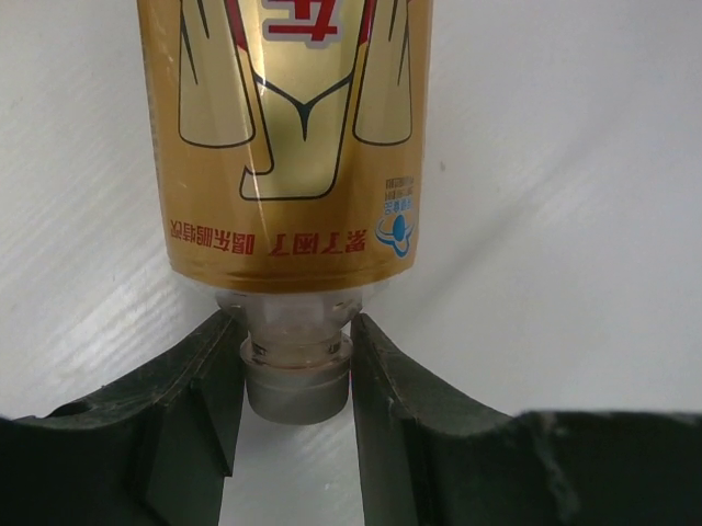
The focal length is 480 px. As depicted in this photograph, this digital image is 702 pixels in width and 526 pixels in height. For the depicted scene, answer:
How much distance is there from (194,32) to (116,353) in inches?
4.23

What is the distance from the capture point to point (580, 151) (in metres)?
0.179

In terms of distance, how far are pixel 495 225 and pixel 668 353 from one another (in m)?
0.089

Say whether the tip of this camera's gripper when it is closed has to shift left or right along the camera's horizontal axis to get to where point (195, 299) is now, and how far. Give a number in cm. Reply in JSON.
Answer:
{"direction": "left", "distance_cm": 3.5}

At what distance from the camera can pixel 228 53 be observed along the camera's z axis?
0.292ft

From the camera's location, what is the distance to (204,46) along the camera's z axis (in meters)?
0.090

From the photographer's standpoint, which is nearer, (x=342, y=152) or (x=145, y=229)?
(x=342, y=152)

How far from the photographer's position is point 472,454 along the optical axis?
4.3cm

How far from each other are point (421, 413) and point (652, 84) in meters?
0.173

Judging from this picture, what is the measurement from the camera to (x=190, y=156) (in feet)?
0.318

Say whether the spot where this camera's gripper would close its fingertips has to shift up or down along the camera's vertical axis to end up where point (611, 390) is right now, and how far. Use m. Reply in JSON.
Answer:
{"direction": "down", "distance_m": 0.031}

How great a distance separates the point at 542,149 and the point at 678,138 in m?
0.055

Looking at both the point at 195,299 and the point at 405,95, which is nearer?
the point at 405,95

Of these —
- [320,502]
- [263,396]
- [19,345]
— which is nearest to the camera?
[263,396]

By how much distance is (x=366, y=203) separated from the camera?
0.102 meters

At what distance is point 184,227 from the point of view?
0.338ft

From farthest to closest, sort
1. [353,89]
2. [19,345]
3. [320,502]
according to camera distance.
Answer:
1. [320,502]
2. [19,345]
3. [353,89]

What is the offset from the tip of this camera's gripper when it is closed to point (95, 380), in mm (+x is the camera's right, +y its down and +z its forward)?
(-67, 21, 1)

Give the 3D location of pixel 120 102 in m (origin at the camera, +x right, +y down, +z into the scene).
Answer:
(-0.074, -0.051, 0.146)

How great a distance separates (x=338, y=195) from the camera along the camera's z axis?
0.099 meters

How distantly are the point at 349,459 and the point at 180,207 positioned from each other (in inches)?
4.45

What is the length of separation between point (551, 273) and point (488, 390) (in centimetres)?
4.9

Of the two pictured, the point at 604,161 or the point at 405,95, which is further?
the point at 604,161

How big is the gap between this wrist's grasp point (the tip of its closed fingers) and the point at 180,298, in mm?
41

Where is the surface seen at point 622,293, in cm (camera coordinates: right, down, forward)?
(10.2, 1.1, 18.7)

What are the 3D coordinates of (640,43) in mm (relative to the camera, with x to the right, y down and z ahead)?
(104, -80, 181)

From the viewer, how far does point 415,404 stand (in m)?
0.077
